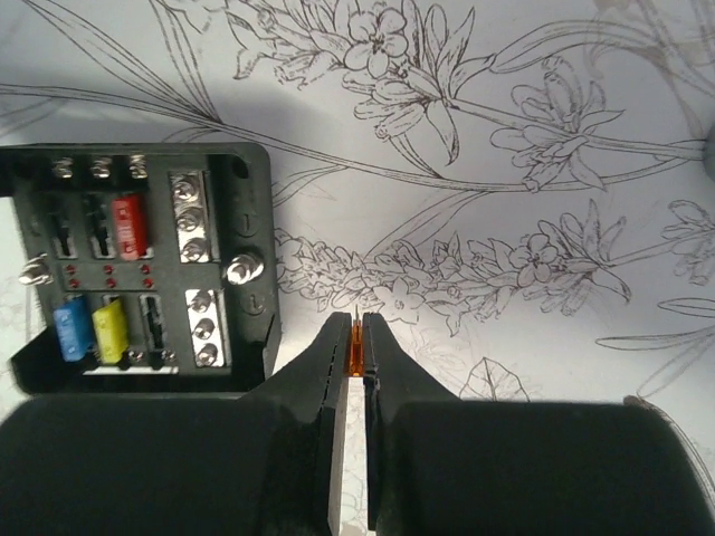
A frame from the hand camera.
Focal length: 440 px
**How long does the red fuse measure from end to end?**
~0.8 in.

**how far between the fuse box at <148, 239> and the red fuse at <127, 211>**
~0.5 in.

